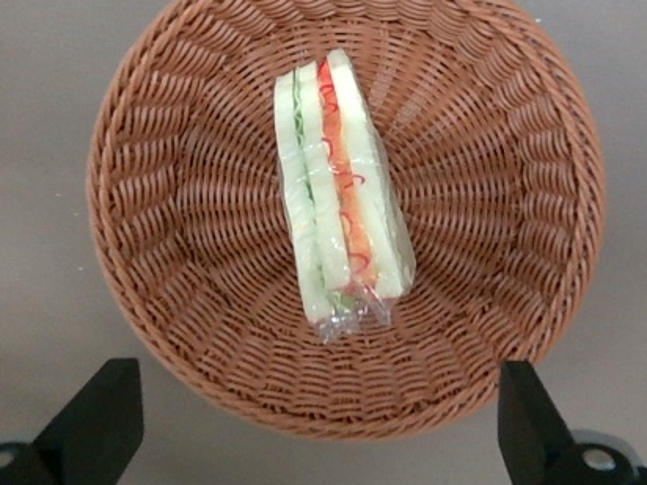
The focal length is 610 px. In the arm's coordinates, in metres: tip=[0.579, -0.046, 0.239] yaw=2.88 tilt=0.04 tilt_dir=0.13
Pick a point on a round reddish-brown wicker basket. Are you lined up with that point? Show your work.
Round reddish-brown wicker basket: pixel (479, 110)
Where the gripper would land: (353, 236)
Offset right in the image ~ 0.071 m
Offset up in the image ~ 0.050 m
Image right, in the arm's axes = (cos(yaw), sin(yaw)) = (cos(2.88), sin(2.88)) = (-0.966, 0.259)
Image up, in the arm's axes = (-sin(yaw), cos(yaw)) = (-0.259, -0.966)
Move = offset right * image right + offset up * image up = 0.071 * (-0.966, 0.259) + 0.050 * (-0.259, -0.966) = (-0.082, -0.030) m
New position = tip + move = (0.579, -0.046) + (-0.082, -0.030) = (0.497, -0.076) m
Distance to move = sqrt((-0.082)**2 + (-0.030)**2) = 0.087 m
Lined up (within 0.02 m)? 0.087 >= 0.02, so no
